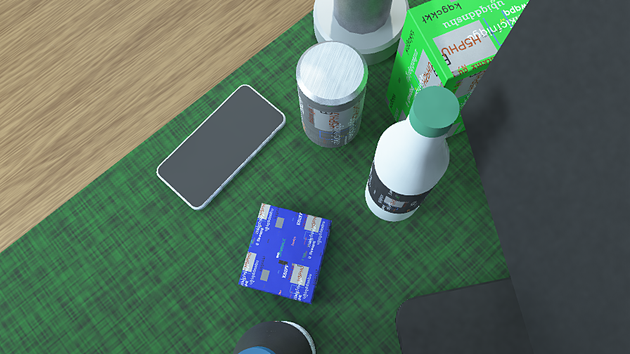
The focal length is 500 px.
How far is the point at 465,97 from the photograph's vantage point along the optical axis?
1.490 feet

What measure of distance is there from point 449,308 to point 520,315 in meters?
0.070

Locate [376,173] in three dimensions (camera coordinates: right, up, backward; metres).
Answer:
(0.053, 0.003, -0.436)

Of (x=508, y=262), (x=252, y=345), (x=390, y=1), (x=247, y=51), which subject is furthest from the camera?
(x=247, y=51)

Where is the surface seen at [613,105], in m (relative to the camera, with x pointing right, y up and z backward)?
(0.136, 0.032, -0.228)

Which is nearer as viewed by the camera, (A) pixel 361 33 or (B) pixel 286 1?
(A) pixel 361 33

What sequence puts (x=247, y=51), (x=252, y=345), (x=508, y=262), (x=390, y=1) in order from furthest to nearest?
(x=247, y=51), (x=390, y=1), (x=508, y=262), (x=252, y=345)

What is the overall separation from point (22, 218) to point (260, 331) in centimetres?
133.5

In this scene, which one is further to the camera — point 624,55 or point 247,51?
point 247,51

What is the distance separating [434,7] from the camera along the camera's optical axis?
410 mm

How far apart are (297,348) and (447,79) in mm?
232

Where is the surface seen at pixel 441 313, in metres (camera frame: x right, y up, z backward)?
(0.126, -0.136, -0.501)

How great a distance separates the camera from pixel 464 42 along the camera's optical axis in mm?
401

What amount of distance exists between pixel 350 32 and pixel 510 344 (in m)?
0.367

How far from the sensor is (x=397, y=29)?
1.851 ft

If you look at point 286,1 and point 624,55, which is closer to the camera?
point 624,55

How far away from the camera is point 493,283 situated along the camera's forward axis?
50.8cm

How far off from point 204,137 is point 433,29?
280 millimetres

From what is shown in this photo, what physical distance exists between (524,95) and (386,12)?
27.1 cm

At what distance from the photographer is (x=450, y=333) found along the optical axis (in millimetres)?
496

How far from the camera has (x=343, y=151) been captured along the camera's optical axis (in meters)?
0.562

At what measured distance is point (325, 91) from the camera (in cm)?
45.0

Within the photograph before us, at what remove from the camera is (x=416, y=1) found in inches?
24.17
